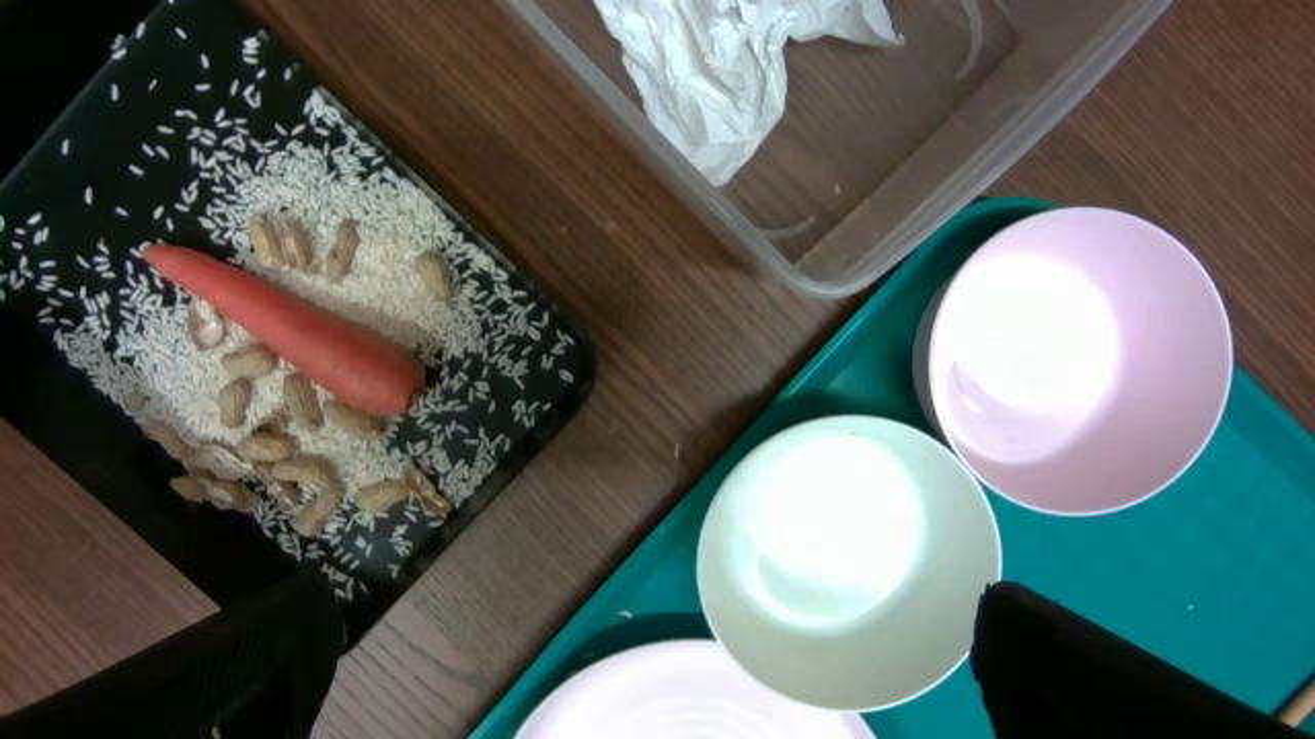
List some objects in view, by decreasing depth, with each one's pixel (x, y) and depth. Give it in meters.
- teal tray: [1213, 575]; 0.308 m
- peanut: [383, 495]; 0.301 m
- light green bowl: [845, 563]; 0.297 m
- clear plastic container: [872, 150]; 0.297 m
- peanut: [342, 415]; 0.295 m
- black tray: [118, 152]; 0.293 m
- peanut: [259, 446]; 0.292 m
- peanut: [346, 245]; 0.292 m
- peanut: [235, 399]; 0.292 m
- peanut: [301, 401]; 0.292 m
- pink bowl: [1079, 362]; 0.291 m
- peanut: [251, 362]; 0.291 m
- orange carrot: [368, 372]; 0.277 m
- white crumpled tissue: [709, 74]; 0.277 m

